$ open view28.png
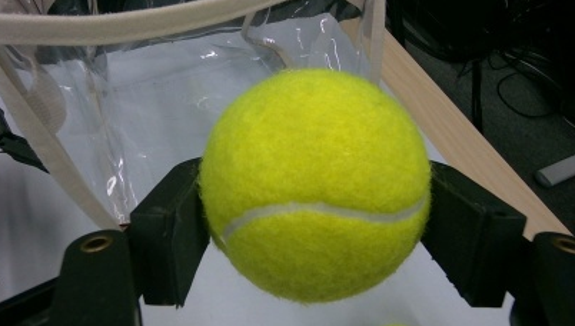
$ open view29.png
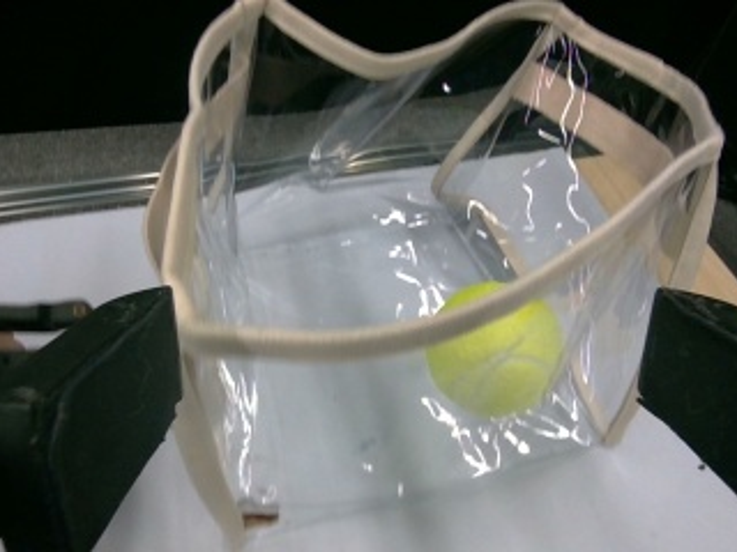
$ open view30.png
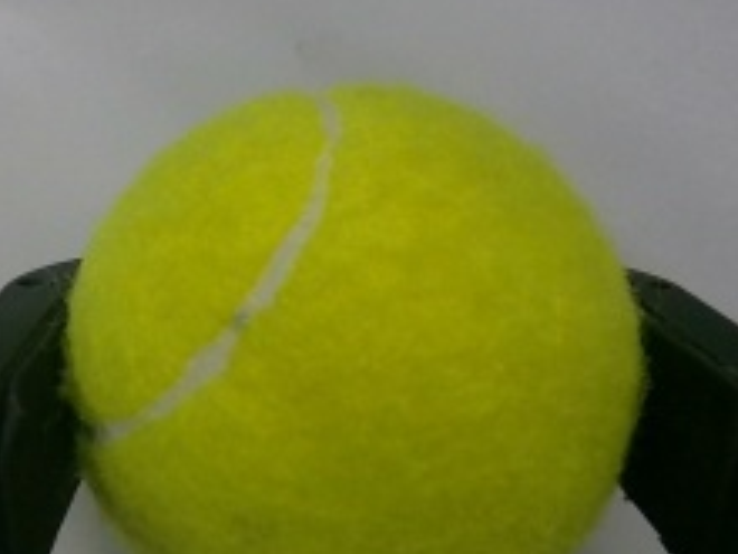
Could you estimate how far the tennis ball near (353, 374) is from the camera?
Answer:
6.3 cm
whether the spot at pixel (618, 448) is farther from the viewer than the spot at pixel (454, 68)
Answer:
no
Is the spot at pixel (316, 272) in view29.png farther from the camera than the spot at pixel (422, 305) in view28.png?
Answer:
yes
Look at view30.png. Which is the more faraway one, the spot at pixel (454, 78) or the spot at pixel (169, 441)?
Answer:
the spot at pixel (454, 78)
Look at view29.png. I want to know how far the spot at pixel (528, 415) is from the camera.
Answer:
33.3 cm
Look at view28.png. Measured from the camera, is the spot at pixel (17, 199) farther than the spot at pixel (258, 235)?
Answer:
yes
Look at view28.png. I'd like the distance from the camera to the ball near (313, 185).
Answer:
6.1 cm
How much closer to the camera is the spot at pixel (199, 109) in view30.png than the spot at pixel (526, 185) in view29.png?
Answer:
31.7 cm
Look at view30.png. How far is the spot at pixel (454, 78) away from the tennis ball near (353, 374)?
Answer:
9.8 cm
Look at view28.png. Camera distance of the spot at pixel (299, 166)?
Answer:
6.2 cm
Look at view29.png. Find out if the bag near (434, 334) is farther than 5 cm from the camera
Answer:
yes
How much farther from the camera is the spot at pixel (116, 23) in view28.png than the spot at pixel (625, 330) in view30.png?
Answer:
3.1 cm
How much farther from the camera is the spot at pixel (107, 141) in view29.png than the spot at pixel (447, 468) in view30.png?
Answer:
126.6 cm
